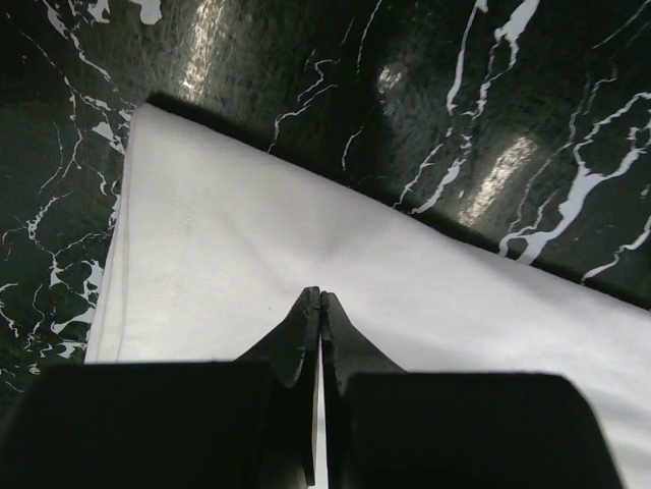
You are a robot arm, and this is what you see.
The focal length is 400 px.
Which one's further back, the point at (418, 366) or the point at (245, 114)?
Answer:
point at (418, 366)
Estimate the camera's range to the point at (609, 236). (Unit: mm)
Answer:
163
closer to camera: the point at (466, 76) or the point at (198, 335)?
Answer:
point at (466, 76)
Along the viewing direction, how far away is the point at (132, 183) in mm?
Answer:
147
